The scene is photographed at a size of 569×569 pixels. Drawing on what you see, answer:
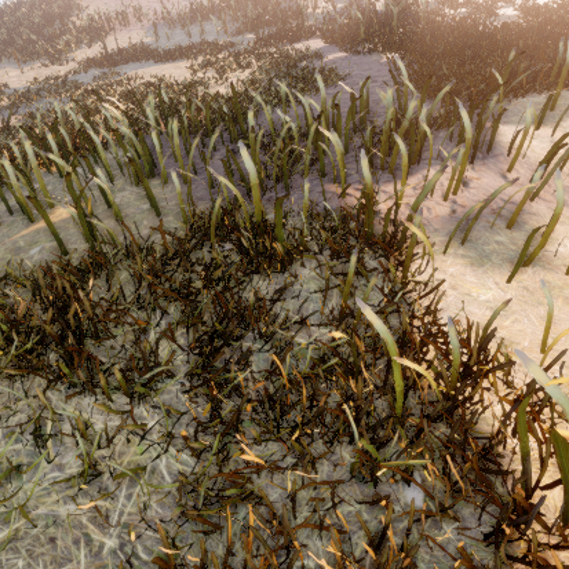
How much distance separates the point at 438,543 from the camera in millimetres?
2501

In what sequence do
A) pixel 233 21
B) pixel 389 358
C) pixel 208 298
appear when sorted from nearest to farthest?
pixel 389 358 → pixel 208 298 → pixel 233 21

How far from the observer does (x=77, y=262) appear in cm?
504

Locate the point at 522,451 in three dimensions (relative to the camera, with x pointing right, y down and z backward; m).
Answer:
(1.23, 0.85, -2.39)

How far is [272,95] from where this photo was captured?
33.8 feet

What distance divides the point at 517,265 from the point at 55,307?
4.43 meters

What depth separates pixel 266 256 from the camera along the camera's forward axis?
4.57 m

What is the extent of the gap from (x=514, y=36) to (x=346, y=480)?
41.9 ft

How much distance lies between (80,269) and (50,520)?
2.44 metres

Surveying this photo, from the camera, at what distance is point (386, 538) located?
2605mm

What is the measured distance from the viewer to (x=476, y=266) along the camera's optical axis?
4.54 m

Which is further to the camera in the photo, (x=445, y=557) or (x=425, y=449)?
(x=425, y=449)

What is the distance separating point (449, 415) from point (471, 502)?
0.65 metres

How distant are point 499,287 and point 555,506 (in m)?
2.27

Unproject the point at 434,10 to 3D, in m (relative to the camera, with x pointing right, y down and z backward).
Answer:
(6.24, -11.45, -17.56)

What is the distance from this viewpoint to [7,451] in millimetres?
3125

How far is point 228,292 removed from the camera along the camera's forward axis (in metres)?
4.27

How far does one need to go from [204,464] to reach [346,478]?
0.97m

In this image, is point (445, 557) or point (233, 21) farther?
point (233, 21)

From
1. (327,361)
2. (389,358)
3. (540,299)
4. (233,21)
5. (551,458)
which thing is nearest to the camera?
(551,458)

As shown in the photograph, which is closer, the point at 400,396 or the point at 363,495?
the point at 363,495

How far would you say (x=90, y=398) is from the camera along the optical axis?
3334 millimetres

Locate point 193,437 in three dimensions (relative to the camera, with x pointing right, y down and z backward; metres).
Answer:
(-0.66, 1.08, -3.26)
